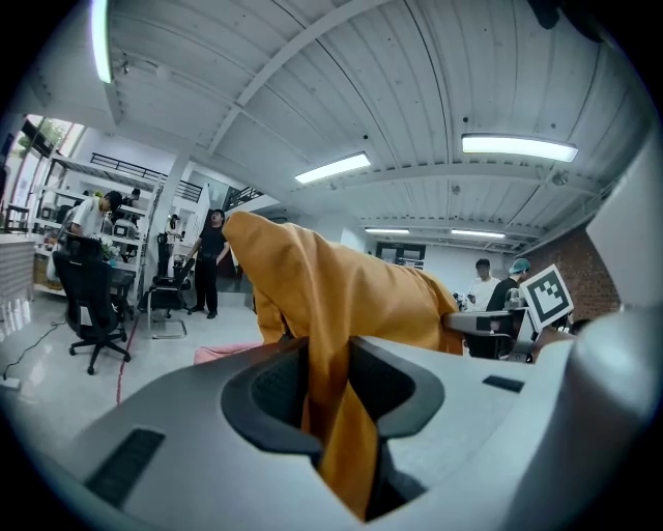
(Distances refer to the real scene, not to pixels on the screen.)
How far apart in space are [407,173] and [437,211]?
160.7 cm

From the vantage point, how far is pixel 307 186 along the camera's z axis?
126.67 inches

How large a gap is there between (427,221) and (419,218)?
22.4 centimetres

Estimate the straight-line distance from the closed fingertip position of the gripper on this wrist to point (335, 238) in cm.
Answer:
415.7

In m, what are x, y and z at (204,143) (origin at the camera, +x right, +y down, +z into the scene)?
(-2.129, -2.048, 1.846)

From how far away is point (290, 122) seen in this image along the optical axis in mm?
1536

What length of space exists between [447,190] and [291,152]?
2660mm

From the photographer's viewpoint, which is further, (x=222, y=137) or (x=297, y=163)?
(x=297, y=163)

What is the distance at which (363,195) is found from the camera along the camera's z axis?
3.136m

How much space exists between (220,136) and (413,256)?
19.296 feet

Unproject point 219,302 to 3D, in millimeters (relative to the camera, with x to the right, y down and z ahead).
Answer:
(-2266, 809, 2789)

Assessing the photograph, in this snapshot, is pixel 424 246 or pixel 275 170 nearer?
pixel 275 170

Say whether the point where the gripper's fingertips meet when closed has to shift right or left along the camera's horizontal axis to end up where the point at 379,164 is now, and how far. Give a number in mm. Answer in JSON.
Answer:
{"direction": "right", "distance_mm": 752}

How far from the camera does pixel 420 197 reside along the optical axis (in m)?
2.657

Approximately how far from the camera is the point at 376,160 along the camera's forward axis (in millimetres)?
1994

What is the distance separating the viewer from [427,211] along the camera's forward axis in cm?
307.8

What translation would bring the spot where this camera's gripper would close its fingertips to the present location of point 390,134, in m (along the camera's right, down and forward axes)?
(0.712, -1.580, 1.362)

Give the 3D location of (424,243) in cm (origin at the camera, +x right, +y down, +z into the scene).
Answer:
(318.5, -67.0, 475.0)

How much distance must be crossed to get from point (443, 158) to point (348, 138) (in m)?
1.277

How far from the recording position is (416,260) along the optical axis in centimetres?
499.6

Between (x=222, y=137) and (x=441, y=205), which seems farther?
(x=441, y=205)

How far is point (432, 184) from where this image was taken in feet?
7.024

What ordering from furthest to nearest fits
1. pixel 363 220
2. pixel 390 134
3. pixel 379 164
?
pixel 363 220 → pixel 379 164 → pixel 390 134

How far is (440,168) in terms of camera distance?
5.439 feet

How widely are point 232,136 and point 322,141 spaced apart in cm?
141.6

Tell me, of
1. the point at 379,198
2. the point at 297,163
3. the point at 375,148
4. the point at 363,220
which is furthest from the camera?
the point at 363,220

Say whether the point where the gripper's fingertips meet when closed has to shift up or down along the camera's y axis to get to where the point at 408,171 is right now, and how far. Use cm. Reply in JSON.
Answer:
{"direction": "up", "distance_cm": 138.2}
